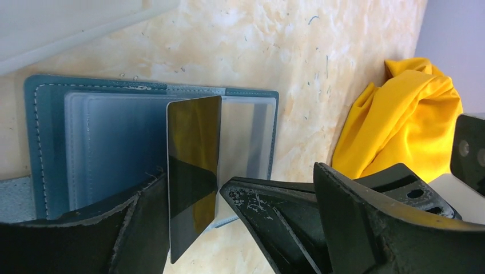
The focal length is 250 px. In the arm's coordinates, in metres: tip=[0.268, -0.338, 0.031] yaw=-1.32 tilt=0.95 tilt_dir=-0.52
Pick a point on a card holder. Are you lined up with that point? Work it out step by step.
Card holder: pixel (48, 142)
Where the gripper would land if lowered straight down: (220, 159)
Error right in the picture: about -0.088 m
Error up in the picture: about 0.027 m
Picture right, in the arm's axes = (cos(yaw), sin(yaw)) = (cos(-1.32), sin(-1.32)) = (0.248, -0.969)
Picture up, in the arm's axes = (-sin(yaw), cos(yaw)) = (0.969, 0.248)
Move = error right * picture right + error up * picture up = -0.088 * (0.248, -0.969) + 0.027 * (0.969, 0.248) = (0.004, 0.092) m
Target = tip + move = (0.268, -0.338) + (0.004, 0.092) = (0.272, -0.246) m
Length of the move = sqrt(0.004^2 + 0.092^2) = 0.092 m
Lined up (within 0.02 m)? 0.092 >= 0.02, so no
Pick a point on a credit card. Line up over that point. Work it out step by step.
Credit card: pixel (193, 160)
Where the gripper would land if lowered straight down: (220, 159)
Error right in the picture: about -0.028 m
Error up in the picture: about 0.008 m
Picture right, in the arm's axes = (cos(yaw), sin(yaw)) = (cos(-1.32), sin(-1.32)) = (0.248, -0.969)
Picture up, in the arm's axes = (-sin(yaw), cos(yaw)) = (0.969, 0.248)
Move = error right * picture right + error up * picture up = -0.028 * (0.248, -0.969) + 0.008 * (0.969, 0.248) = (0.001, 0.029) m
Target = tip + move = (0.268, -0.338) + (0.001, 0.029) = (0.269, -0.309) m
Length of the move = sqrt(0.001^2 + 0.029^2) = 0.029 m
Lined up already (within 0.02 m)? 0.029 >= 0.02, so no
